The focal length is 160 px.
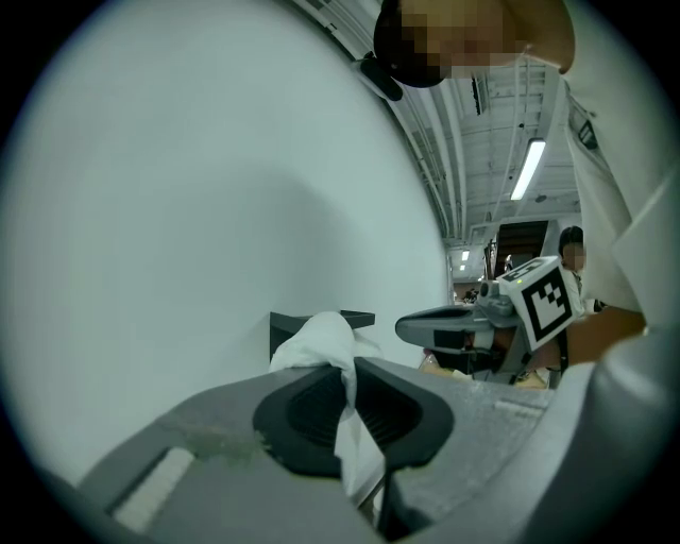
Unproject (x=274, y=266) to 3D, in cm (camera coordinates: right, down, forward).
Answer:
(-10.8, -1.1, 24.4)

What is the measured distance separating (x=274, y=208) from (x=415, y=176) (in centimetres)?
164.7

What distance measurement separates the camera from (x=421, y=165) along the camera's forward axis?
1.40 meters

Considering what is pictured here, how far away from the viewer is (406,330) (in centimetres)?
22.1

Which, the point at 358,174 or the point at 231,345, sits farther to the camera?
the point at 358,174

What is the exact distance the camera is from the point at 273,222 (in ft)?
0.80

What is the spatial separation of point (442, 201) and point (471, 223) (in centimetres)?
147.2

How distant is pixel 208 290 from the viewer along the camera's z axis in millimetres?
166

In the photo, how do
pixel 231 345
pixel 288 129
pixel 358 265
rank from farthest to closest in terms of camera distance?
pixel 358 265 > pixel 288 129 > pixel 231 345

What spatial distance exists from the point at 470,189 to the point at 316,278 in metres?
3.02

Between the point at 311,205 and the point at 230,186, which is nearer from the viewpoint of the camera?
the point at 230,186

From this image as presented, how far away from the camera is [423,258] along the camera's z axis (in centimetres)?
118.1

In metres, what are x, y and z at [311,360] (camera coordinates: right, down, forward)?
(-0.019, 0.054, 0.090)

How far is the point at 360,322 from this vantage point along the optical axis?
9.63 inches

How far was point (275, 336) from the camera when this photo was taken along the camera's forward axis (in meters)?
0.24

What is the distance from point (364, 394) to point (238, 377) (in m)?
0.20

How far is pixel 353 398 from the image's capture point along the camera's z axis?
0.09m
